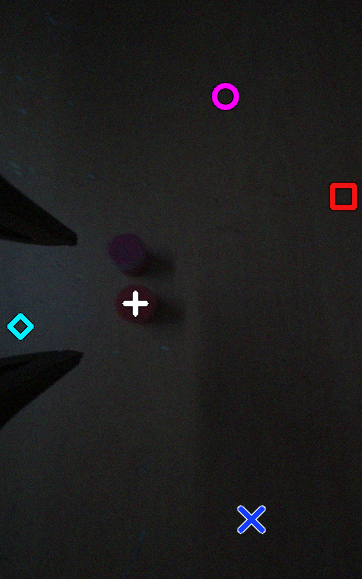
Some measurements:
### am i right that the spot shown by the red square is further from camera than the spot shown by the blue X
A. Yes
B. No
A

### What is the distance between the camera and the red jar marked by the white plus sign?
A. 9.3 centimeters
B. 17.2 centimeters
B

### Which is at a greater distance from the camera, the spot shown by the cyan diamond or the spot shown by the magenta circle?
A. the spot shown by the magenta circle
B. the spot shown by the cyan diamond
A

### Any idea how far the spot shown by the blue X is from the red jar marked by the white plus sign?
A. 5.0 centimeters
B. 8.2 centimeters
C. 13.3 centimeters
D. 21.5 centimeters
D

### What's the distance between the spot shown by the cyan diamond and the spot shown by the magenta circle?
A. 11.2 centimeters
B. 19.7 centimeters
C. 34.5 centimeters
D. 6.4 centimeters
C

